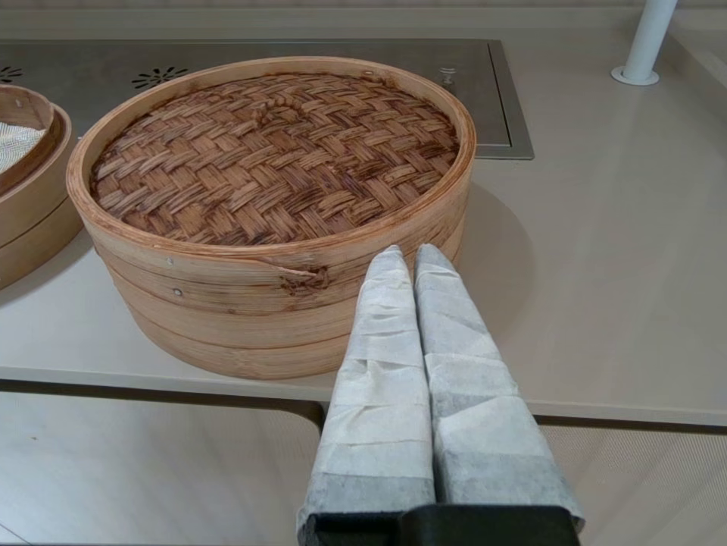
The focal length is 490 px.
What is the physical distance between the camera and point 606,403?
318mm

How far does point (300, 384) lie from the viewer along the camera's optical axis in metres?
0.313

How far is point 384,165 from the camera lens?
1.176 ft

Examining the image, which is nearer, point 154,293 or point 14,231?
point 154,293

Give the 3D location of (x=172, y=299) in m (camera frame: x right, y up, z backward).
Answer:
(-0.111, -0.016, -0.283)

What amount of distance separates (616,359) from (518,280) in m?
0.096

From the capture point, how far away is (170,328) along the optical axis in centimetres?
30.7

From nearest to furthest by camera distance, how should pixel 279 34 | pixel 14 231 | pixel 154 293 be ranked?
pixel 154 293 < pixel 14 231 < pixel 279 34

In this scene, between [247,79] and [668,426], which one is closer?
[668,426]

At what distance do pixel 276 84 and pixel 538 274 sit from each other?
283 mm

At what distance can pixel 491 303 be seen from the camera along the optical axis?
1.264ft

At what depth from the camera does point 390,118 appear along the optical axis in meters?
0.397

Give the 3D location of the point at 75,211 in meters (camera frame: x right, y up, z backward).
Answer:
(-0.265, 0.056, -0.449)

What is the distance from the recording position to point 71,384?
0.344 m

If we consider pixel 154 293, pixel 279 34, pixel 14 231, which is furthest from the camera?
pixel 279 34

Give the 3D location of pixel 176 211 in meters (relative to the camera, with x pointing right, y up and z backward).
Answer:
(-0.129, 0.042, -0.338)

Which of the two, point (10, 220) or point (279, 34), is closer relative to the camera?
point (10, 220)

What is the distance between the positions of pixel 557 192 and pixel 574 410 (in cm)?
23.9

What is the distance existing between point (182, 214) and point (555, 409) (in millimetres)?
281

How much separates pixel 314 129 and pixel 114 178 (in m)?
0.156

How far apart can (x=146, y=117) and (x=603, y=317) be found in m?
0.407

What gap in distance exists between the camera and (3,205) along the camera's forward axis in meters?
0.383

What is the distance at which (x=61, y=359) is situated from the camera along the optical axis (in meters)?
0.356
